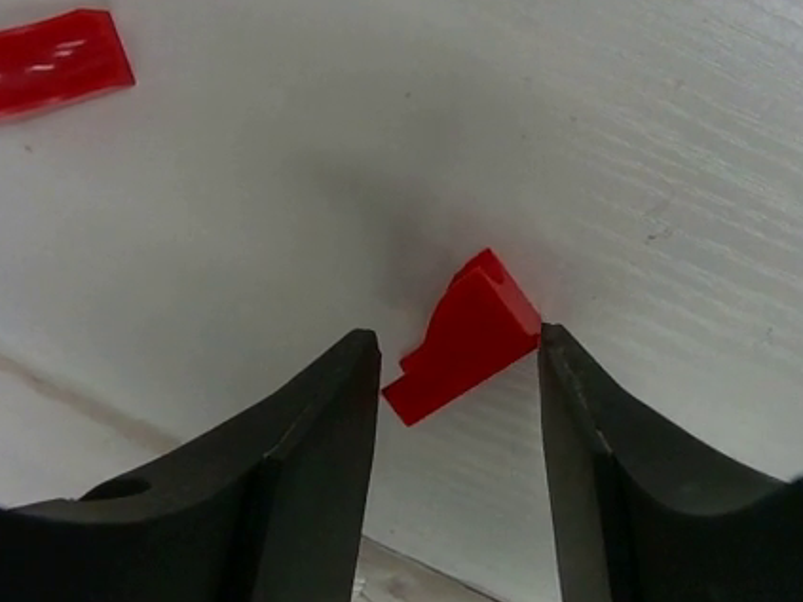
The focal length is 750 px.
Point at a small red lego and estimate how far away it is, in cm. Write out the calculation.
Position in the image: (56, 61)
Endpoints: (12, 28), (34, 113)
Apparent span = √((34 - 12)² + (113 - 28)²) = 88 px
True span ≈ 1.7 cm
Depth = focal length × true span / apparent span = 750 × 1.7 / 88 = 14.5 cm
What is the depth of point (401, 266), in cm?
15.7
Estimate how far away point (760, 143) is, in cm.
14.0
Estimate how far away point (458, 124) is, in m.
0.147
